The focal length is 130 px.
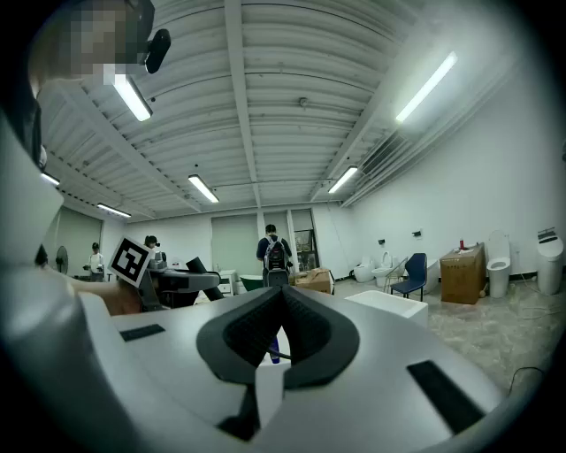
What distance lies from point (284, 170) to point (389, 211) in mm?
2872

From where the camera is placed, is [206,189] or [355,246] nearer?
[206,189]

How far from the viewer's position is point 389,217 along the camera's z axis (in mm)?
2996

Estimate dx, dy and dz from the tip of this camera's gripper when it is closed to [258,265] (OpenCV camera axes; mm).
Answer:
(-794, 1212, 3799)

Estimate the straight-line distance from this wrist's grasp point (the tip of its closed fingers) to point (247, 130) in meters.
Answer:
1.983

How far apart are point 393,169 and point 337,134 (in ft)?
5.039

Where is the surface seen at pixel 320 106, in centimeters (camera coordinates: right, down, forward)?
(46.6, -154.9, 140.4)

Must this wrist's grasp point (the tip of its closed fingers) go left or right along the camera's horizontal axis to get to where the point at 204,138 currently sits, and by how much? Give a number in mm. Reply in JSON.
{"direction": "left", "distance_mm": 1190}

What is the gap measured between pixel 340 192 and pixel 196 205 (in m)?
4.503

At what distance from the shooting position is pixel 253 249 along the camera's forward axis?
4018 millimetres

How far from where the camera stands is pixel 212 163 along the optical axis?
7.163 feet

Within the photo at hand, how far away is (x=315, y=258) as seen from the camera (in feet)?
14.354

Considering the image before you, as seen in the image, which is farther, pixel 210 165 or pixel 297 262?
pixel 297 262

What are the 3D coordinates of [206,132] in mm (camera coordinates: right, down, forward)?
(-1119, -1306, 1527)

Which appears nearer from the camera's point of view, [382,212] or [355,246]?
[382,212]

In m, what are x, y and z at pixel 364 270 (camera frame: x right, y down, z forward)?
(2.246, 1.308, 3.355)

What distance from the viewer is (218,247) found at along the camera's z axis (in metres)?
3.926

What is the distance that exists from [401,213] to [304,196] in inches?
110.52

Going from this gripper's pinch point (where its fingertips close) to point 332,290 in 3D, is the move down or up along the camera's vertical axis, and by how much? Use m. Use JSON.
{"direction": "down", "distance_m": 1.422}

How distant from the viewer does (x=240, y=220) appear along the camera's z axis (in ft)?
13.800

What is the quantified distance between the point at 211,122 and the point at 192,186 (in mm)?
1851

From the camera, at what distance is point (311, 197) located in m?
4.092

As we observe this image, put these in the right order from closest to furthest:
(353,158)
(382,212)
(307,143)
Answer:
1. (307,143)
2. (353,158)
3. (382,212)

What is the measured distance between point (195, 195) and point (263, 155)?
88.44 inches

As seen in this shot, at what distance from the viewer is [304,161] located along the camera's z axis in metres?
2.580

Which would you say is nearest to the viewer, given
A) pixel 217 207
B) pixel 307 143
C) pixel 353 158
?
pixel 307 143

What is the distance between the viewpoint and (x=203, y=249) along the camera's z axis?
3720 mm
